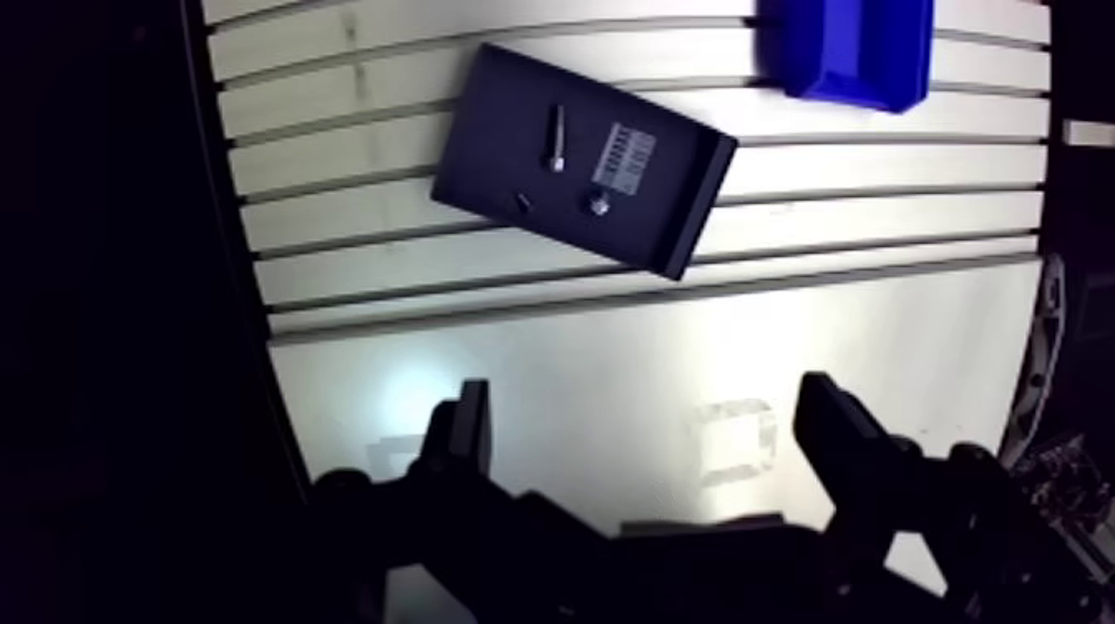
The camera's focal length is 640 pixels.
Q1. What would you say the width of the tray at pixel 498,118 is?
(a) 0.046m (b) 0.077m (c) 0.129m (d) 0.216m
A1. (c)

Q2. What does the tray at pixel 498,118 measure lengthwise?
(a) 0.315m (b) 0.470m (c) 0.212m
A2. (c)

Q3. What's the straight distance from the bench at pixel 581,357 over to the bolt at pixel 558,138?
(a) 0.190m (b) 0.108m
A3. (a)

